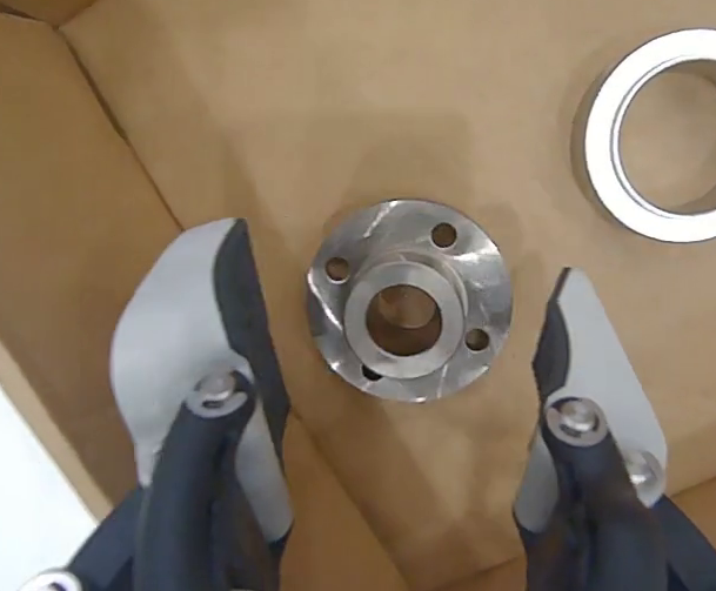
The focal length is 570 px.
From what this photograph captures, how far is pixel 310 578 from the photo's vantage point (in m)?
0.14

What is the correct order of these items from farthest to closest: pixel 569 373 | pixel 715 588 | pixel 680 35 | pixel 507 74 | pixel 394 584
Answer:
pixel 394 584 → pixel 507 74 → pixel 680 35 → pixel 569 373 → pixel 715 588

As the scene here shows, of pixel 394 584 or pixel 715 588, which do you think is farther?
pixel 394 584

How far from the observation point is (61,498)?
0.642 ft

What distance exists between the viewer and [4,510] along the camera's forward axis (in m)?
0.20

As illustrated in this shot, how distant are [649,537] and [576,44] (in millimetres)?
116

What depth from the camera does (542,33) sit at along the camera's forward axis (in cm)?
13.6

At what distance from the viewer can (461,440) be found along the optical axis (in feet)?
0.54

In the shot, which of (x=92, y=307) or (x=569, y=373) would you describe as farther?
(x=92, y=307)

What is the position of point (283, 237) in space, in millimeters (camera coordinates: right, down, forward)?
(-20, -16, 158)

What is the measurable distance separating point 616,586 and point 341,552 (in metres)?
0.11

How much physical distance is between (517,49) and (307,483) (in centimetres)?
12.9

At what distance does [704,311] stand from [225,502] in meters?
0.13

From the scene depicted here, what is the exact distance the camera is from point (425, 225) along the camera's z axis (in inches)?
5.62

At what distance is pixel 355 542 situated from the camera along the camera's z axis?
0.16 metres

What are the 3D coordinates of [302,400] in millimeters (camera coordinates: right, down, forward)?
(-16, 31, 168)

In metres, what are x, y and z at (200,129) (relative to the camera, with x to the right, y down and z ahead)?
(-0.043, -0.045, 0.155)

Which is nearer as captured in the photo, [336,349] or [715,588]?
[715,588]

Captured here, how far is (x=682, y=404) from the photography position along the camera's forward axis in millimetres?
152

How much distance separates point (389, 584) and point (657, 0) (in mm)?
175

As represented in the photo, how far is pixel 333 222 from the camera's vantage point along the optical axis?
0.15m

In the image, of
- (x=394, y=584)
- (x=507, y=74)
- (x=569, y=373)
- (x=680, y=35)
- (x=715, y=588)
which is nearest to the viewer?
(x=715, y=588)

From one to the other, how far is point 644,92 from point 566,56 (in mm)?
22
